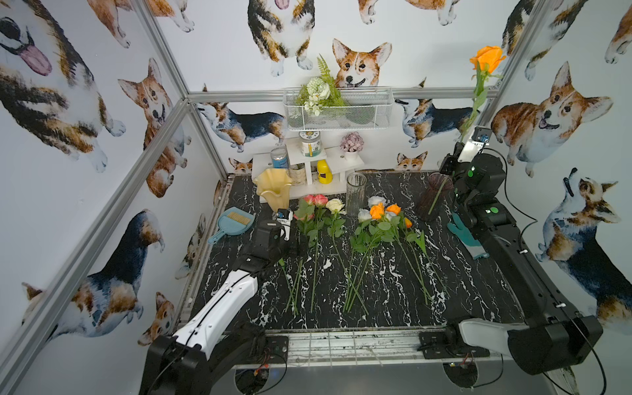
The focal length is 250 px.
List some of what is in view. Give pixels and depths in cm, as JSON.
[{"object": "cream rose", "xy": [335, 207], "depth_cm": 105.9}, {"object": "teal dustpan with brush", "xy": [233, 221], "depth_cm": 105.2}, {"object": "yellow bottle", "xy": [325, 175], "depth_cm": 112.2}, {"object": "white wooden shelf", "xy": [326, 173], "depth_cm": 111.2}, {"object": "woven small jar", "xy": [297, 172], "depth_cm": 113.7}, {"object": "clear glass cylinder vase", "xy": [355, 185], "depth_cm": 94.1}]
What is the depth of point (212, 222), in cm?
111.9
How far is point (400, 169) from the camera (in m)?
1.276
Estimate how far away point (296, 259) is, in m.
0.948
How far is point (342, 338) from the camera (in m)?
0.782
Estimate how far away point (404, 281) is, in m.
0.893
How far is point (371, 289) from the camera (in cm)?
87.1
